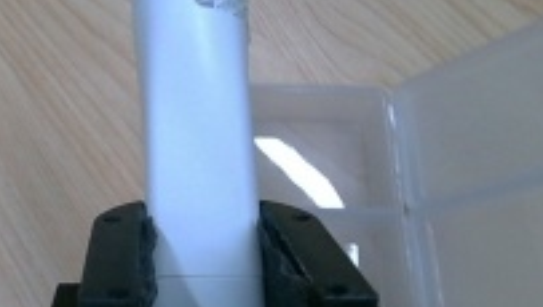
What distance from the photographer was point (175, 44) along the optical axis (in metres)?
0.09

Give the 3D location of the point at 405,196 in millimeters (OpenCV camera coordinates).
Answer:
(44, 15, 208)

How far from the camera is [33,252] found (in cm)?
17.3

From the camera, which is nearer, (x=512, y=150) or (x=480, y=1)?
(x=512, y=150)

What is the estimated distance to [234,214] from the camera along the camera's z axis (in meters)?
0.09

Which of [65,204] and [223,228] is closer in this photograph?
[223,228]

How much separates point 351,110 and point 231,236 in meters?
0.14

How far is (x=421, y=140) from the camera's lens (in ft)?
0.72

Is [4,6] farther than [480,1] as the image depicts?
No

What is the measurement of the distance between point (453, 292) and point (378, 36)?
0.10 m

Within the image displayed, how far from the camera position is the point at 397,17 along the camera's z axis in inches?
9.42

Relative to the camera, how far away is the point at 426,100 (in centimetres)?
22.6

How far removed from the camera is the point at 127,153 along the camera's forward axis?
194mm

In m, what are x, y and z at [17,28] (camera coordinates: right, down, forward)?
(-0.093, -0.047, 0.205)

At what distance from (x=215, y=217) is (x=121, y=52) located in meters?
0.14

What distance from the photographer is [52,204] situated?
18.1 centimetres

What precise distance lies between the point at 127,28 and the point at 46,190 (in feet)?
0.23
